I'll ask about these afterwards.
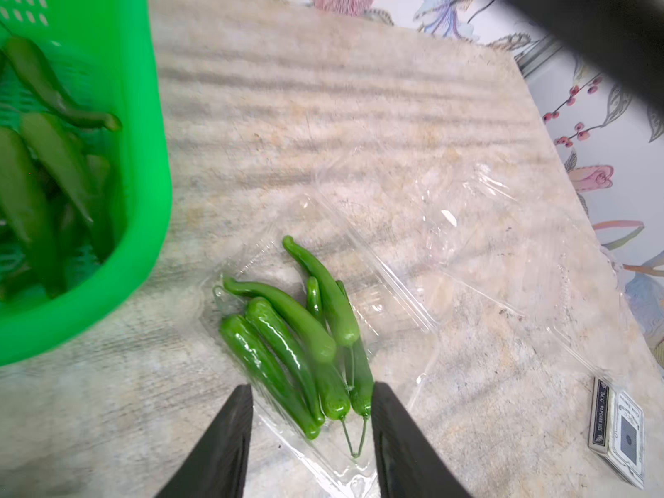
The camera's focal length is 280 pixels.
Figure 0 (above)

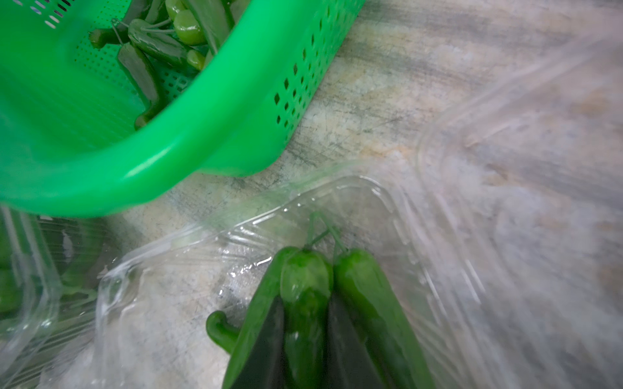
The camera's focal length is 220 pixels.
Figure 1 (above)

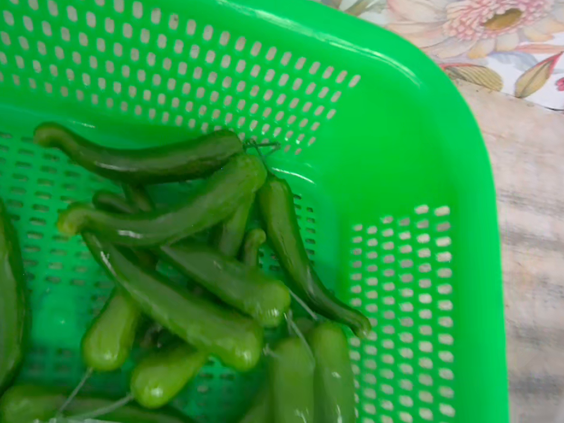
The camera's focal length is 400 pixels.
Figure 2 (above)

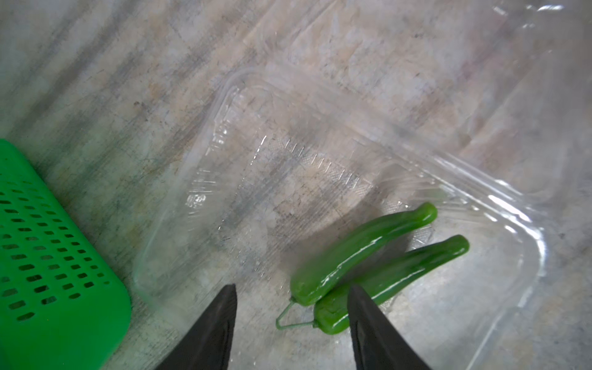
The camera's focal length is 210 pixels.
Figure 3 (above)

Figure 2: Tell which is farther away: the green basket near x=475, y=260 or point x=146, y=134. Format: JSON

{"result": "point x=146, y=134"}

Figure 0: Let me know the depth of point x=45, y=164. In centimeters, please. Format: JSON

{"result_cm": 15.6}

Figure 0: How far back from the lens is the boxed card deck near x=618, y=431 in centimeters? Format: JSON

{"result_cm": 36.4}

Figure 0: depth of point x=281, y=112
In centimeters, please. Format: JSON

{"result_cm": 29.3}

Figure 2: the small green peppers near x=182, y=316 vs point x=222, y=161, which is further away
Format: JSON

{"result": "point x=222, y=161"}

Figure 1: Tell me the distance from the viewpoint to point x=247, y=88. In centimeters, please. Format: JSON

{"result_cm": 5.6}

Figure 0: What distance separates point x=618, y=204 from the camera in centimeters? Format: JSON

{"result_cm": 54.6}

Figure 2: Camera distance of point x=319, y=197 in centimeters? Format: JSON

{"result_cm": 26.3}

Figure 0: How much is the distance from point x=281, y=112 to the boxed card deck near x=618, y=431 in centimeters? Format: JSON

{"result_cm": 52.9}

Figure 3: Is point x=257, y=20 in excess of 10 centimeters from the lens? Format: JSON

{"result": true}

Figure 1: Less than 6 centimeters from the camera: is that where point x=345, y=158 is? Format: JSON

{"result": false}

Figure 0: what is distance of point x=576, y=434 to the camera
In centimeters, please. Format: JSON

{"result_cm": 36.0}

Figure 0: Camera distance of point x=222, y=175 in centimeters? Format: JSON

{"result_cm": 24.8}

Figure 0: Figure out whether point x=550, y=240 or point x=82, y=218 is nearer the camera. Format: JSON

{"result": "point x=82, y=218"}

